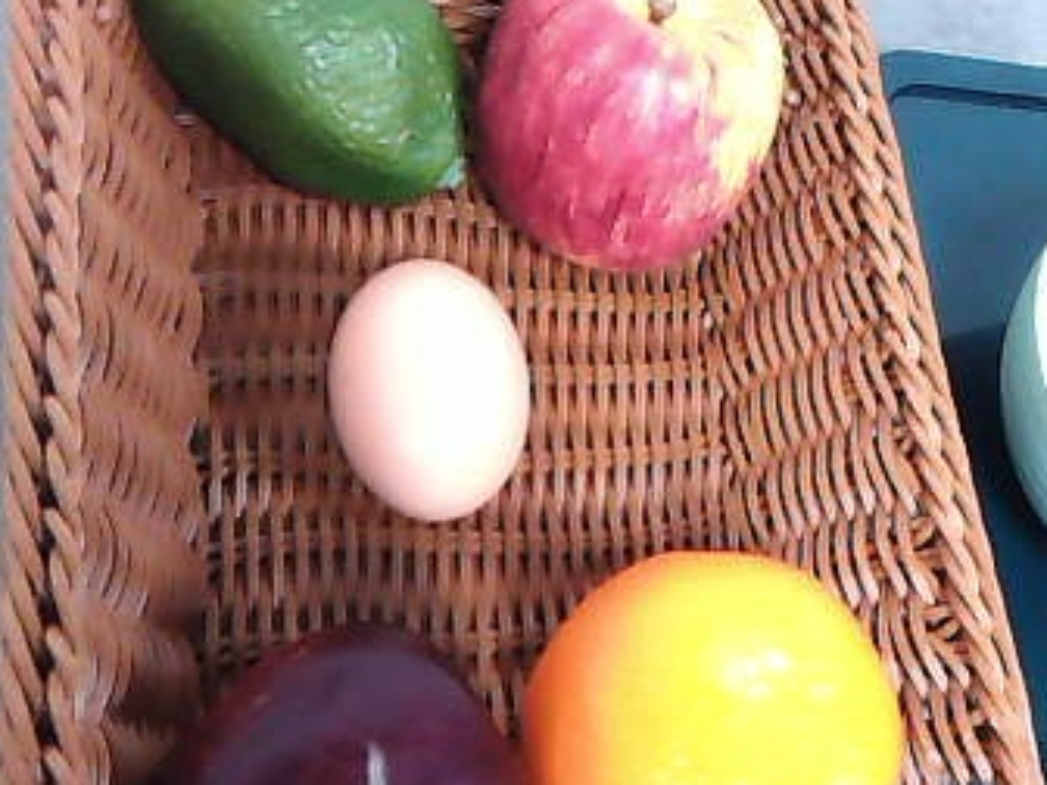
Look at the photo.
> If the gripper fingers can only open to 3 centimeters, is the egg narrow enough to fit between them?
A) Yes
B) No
B
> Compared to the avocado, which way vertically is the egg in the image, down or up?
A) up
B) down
B
